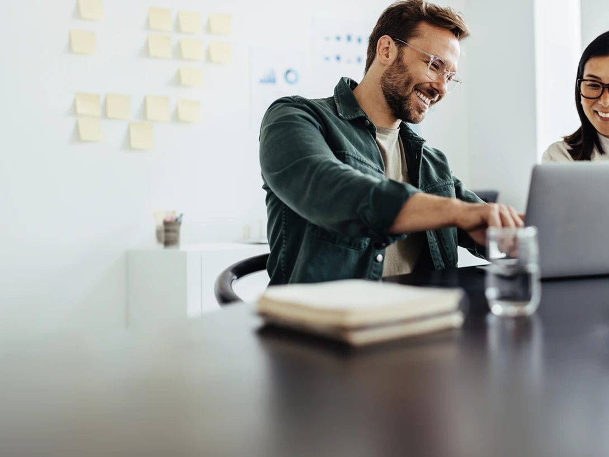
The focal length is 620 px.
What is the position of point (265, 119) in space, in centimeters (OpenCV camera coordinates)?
(-9, -25, 142)

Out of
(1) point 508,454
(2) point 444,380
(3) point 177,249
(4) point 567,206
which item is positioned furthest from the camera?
(3) point 177,249

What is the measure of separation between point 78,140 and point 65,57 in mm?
349

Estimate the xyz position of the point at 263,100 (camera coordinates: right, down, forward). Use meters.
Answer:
(-0.20, -0.64, 3.07)

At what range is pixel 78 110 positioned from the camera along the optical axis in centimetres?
258

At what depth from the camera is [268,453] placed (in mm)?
327

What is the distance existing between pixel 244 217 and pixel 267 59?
807 millimetres

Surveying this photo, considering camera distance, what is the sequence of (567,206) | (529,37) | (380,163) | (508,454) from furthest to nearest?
(529,37)
(380,163)
(567,206)
(508,454)

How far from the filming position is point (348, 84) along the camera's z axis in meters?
1.66

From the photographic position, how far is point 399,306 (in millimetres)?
569

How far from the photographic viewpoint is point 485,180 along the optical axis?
3.74m

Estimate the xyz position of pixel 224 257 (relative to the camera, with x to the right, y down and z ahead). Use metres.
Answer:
(-0.33, 0.12, 2.54)

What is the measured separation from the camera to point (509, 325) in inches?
26.1

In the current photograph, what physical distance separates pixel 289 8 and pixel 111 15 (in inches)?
36.7

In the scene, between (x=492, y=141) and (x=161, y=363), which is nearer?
(x=161, y=363)

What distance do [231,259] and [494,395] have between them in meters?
2.17

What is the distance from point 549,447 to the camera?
343mm

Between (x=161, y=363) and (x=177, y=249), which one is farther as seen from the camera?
(x=177, y=249)

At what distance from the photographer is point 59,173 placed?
2548 millimetres

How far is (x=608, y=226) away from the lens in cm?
103

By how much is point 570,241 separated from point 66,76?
2.22 m

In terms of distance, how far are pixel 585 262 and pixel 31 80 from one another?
7.40ft

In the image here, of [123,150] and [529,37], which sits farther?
[529,37]
